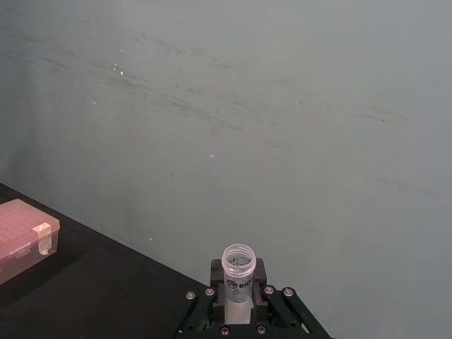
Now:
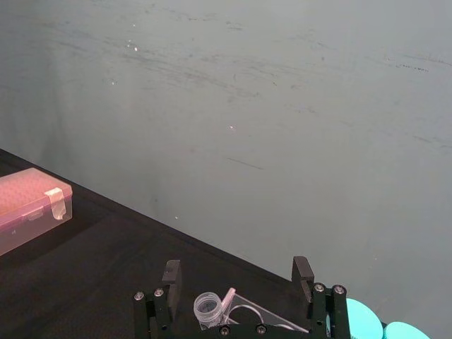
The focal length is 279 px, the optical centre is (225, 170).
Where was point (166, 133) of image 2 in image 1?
[146, 156]
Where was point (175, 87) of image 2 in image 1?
[159, 114]
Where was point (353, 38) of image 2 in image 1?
[328, 88]
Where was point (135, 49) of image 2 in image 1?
[121, 73]
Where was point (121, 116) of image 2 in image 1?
[101, 135]
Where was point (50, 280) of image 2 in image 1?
[36, 321]
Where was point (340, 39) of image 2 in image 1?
[317, 87]
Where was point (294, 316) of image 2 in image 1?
out of view
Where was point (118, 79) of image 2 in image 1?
[100, 100]
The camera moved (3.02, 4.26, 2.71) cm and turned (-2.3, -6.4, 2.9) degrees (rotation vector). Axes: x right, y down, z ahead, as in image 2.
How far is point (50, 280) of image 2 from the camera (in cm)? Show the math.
Same point in image 1: (36, 321)
Lens distortion: small
Corrected for the turn = (36, 321) rotated by (2.3, 6.4, -2.9) degrees = (88, 306)
Disparity in x = 88 − 50 = 38 px
Pixels from centre = 88 − 225 = -137 px
Depth = (focal length × move right − pixels from centre × move ahead) ÷ disparity = (279 × 3.02 − (-137) × 2.71) ÷ 38 = (842.58 − (-371.27)) ÷ 38 = 1213.85 ÷ 38 = 31.9 cm
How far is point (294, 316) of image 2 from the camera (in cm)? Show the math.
Same point in image 1: out of view, so can't triangulate
Depth ≈ 32.6 cm
